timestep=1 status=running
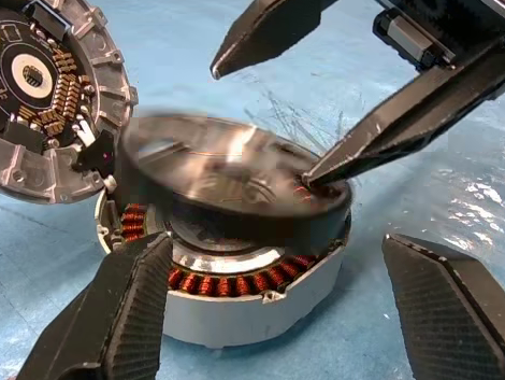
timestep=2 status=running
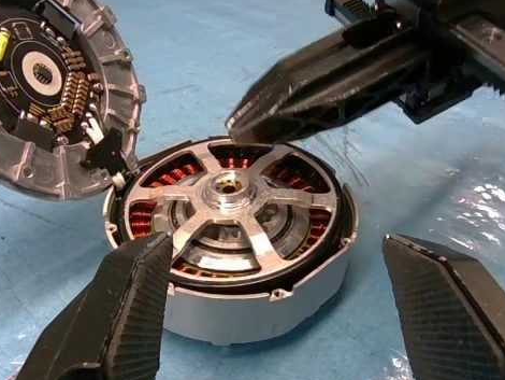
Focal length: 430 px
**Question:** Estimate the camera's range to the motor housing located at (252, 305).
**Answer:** About 0.126 m.

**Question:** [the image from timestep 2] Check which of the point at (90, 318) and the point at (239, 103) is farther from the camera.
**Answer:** The point at (239, 103).

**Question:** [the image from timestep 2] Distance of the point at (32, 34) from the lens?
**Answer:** About 0.148 m.

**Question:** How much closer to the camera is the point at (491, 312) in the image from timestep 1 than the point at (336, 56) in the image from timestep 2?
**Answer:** 0.087 m.

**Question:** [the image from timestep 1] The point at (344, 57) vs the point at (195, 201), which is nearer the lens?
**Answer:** The point at (195, 201).

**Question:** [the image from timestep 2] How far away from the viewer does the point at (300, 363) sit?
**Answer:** About 0.146 m.

